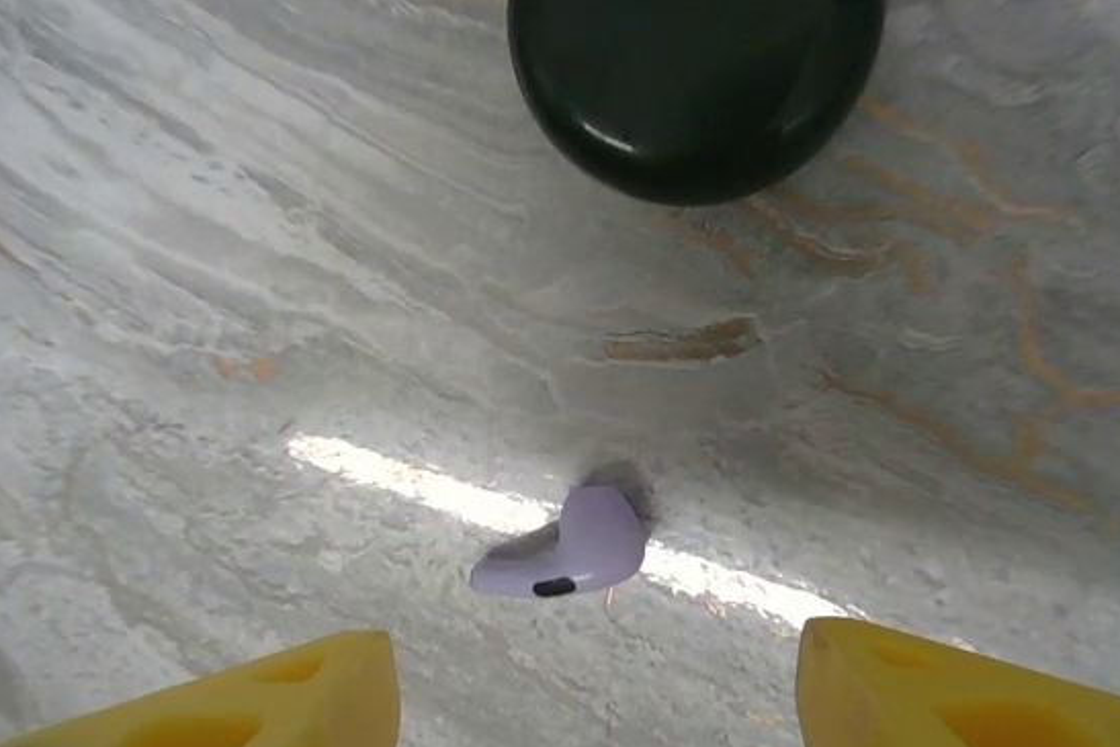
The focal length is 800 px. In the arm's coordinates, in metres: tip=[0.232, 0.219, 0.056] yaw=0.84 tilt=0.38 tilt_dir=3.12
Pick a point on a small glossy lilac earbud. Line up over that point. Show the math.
Small glossy lilac earbud: pixel (568, 551)
Going straight down, the gripper lands at: (651, 548)
Error right in the image ≈ -0.013 m
Error up in the image ≈ 0.000 m
Image right, in the arm's axes = (cos(yaw), sin(yaw)) = (cos(0.84), sin(0.84)) = (0.667, 0.745)
Image up, in the arm's axes = (-sin(yaw), cos(yaw)) = (-0.745, 0.667)
Move = error right × image right + error up × image up = -0.013 × (0.667, 0.745) + 0.000 × (-0.745, 0.667) = (-0.009, -0.010) m
Target = tip + move = (0.232, 0.219) + (-0.009, -0.010) = (0.223, 0.209) m
Length of the move = √((-0.009)² + (-0.010)²) = 0.013 m
Lined up before the move (within 0.02 m)? 0.013 < 0.02, so yes
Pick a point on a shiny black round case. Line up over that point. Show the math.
Shiny black round case: pixel (695, 23)
Going straight down, the gripper lands at: (651, 548)
Error right in the image ≈ 0.008 m
Error up in the image ≈ 0.075 m
Image right, in the arm's axes = (cos(yaw), sin(yaw)) = (cos(0.84), sin(0.84)) = (0.667, 0.745)
Image up, in the arm's axes = (-sin(yaw), cos(yaw)) = (-0.745, 0.667)
Move = error right × image right + error up × image up = 0.008 × (0.667, 0.745) + 0.075 × (-0.745, 0.667) = (-0.051, 0.056) m
Target = tip + move = (0.232, 0.219) + (-0.051, 0.056) = (0.181, 0.275) m
Length of the move = √((-0.051)² + 0.056²) = 0.076 m
Lined up before the move (within 0.02 m)? 0.076 ≥ 0.02, so no
